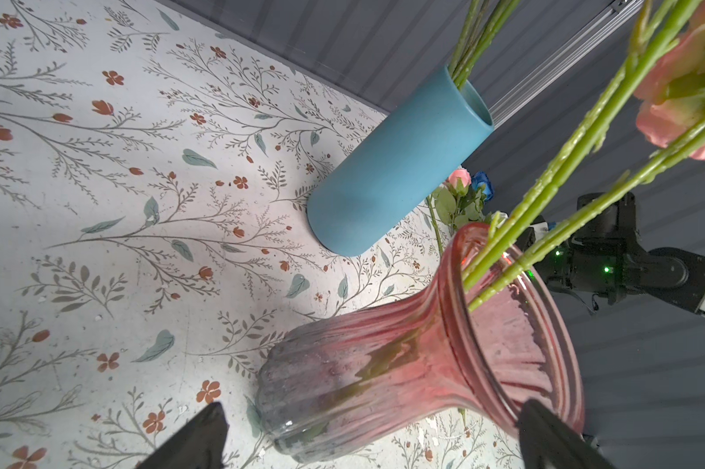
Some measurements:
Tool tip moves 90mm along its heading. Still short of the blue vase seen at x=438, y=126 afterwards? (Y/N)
Y

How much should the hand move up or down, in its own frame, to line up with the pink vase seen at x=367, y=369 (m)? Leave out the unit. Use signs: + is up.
-0.052

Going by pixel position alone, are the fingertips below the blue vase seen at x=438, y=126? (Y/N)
Y

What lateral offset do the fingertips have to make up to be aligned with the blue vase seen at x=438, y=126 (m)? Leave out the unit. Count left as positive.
-0.057

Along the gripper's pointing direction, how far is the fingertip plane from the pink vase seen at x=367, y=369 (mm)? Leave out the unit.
64

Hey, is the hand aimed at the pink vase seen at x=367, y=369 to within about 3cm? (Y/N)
N

